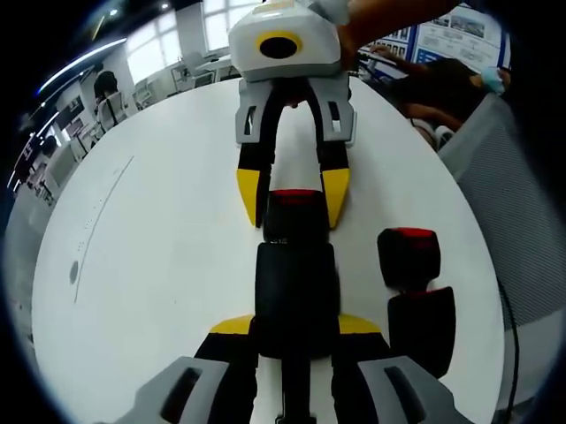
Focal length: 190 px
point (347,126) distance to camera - 0.122 m.
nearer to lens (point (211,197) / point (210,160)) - Point (211,197).
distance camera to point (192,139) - 0.256 m.
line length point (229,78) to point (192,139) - 2.024 m.
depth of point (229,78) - 1.524 m.
